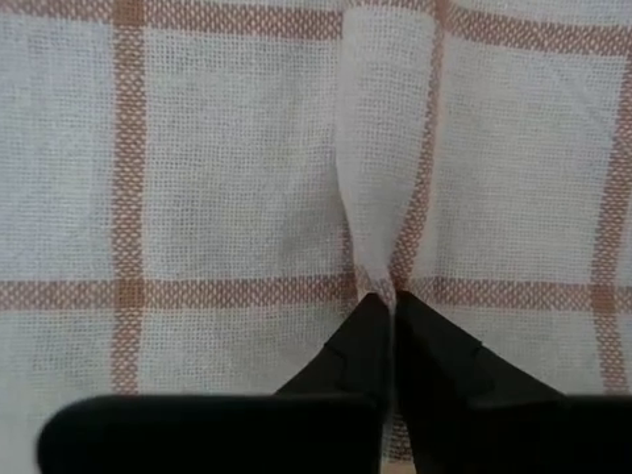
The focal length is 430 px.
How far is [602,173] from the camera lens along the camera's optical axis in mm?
111

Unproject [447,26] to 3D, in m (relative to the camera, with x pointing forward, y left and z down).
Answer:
(0.106, -0.034, -0.054)

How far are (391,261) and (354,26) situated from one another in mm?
58

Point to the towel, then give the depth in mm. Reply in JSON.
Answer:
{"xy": [377, 279], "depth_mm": 107}

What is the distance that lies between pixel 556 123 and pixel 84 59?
0.118 meters

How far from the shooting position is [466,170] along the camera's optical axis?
11.1cm

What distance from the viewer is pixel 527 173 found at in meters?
0.111

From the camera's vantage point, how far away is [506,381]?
60 mm

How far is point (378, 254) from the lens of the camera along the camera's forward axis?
0.351 ft

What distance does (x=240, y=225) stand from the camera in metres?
0.109

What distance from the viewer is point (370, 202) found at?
10.6 cm

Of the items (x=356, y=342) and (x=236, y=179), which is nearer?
(x=356, y=342)

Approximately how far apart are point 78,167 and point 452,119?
0.093 meters

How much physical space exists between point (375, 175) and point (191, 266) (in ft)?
0.167

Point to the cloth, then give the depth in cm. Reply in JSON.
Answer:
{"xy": [194, 198], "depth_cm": 10.7}

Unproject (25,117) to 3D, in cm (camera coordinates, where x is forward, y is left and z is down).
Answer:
(10.3, 6.6, -2.7)

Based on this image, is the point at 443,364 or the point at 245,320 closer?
the point at 443,364

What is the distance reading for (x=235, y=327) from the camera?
0.364 ft
